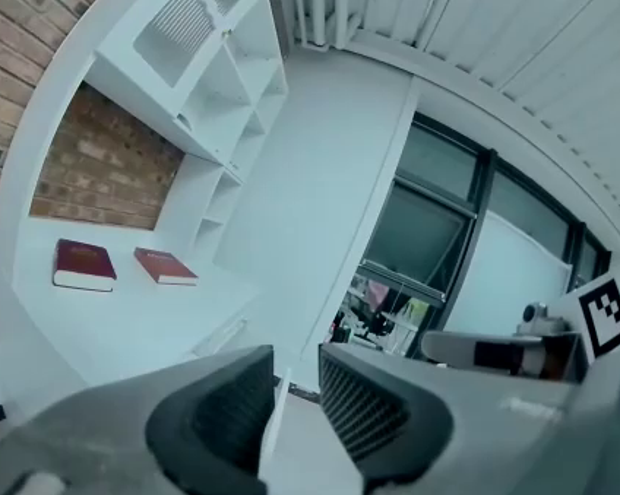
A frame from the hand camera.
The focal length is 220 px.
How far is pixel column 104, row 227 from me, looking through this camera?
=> approximately 65.7 cm
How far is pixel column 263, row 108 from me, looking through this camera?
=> approximately 113.9 cm
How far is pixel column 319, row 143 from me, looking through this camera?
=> approximately 145.1 cm
